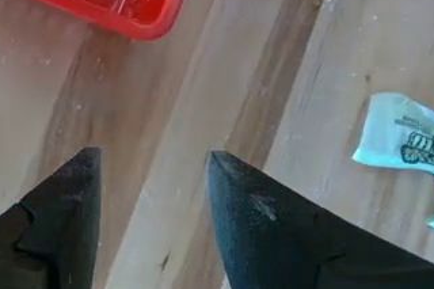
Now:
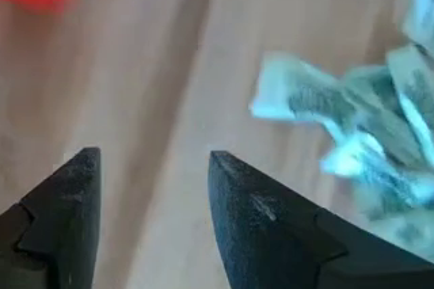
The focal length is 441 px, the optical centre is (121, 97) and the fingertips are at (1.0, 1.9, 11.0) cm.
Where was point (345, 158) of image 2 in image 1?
out of view
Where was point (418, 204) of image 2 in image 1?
out of view
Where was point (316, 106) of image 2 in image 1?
[431, 155]
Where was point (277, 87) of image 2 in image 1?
[384, 131]
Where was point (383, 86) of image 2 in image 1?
out of view
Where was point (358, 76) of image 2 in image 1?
out of view
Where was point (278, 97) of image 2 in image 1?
[384, 143]
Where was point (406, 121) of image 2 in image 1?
out of view
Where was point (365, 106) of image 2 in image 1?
out of view
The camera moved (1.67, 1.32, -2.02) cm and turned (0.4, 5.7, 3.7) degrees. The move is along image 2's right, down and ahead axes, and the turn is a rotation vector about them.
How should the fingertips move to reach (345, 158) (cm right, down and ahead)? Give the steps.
In image 1: out of view, so can't triangulate
Depth by eye ≈ 20.9 cm
Right of the camera = (x − centre x) × depth ÷ focal length = (345 − 121) × 20.9 ÷ 441 = 10.6 cm
Down from the camera = (y − centre y) × depth ÷ focal length = (158 − 97) × 20.9 ÷ 441 = 2.9 cm
From the fingertips = (right, down, depth) − fingertips = (10.6, 2.9, 20.9) − (1.0, 1.9, 11.0) = (9.6, 1.0, 9.9) cm
Between the fingers? no
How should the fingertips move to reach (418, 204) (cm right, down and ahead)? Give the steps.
In image 1: out of view, so can't triangulate
Depth by eye ≈ 21.7 cm
Right of the camera ≈ 14.8 cm
Down from the camera ≈ 5.3 cm
From the fingertips = (right, down, depth) − fingertips = (14.8, 5.3, 21.7) − (1.0, 1.9, 11.0) = (13.8, 3.4, 10.7) cm
Between the fingers? no
